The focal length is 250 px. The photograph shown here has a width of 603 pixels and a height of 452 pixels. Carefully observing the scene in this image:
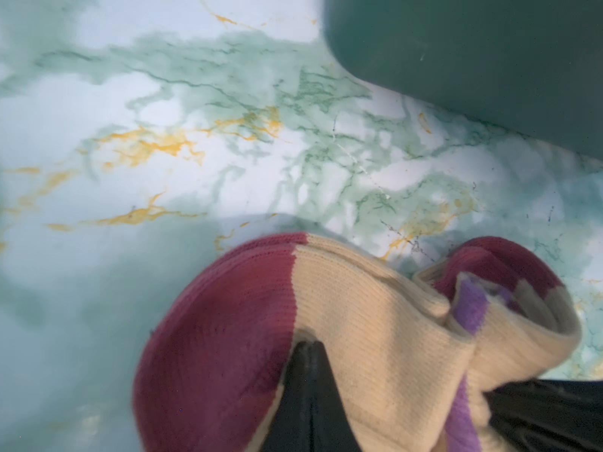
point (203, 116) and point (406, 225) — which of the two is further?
point (406, 225)

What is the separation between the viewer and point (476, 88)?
111mm

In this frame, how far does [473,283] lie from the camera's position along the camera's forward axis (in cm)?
10.0

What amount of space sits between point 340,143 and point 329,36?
0.046 m

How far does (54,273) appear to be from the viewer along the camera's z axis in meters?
0.079

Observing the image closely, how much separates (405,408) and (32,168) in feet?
0.483

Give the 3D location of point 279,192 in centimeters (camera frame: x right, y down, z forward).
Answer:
(-0.8, -1.3, 10.3)

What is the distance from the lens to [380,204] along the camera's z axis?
120 mm

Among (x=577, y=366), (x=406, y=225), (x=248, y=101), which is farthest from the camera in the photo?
(x=577, y=366)

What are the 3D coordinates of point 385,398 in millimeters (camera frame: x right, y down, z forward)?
(33, 62, 101)

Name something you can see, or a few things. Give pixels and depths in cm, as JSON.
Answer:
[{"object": "socks", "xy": [361, 313], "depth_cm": 10.0}]

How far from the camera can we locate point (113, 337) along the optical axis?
0.275 feet

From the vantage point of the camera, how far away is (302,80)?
0.355ft

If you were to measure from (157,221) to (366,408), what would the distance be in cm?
10.3

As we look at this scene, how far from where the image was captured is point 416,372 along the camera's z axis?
0.097 meters

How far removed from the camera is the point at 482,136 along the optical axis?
5.79 inches

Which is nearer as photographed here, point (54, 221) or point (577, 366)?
point (54, 221)

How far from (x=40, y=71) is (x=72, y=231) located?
0.157 feet
